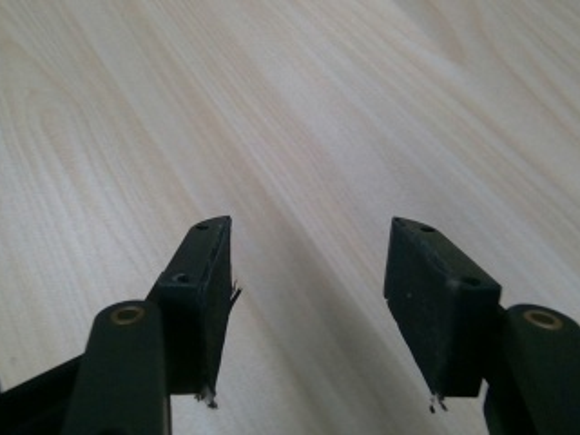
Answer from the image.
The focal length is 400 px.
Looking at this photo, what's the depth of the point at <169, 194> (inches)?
6.4in
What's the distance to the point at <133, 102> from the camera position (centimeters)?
17.7cm
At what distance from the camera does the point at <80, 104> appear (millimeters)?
178mm
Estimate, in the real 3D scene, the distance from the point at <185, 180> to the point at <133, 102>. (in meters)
0.048m
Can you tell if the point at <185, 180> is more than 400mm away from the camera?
nope
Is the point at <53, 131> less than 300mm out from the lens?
yep
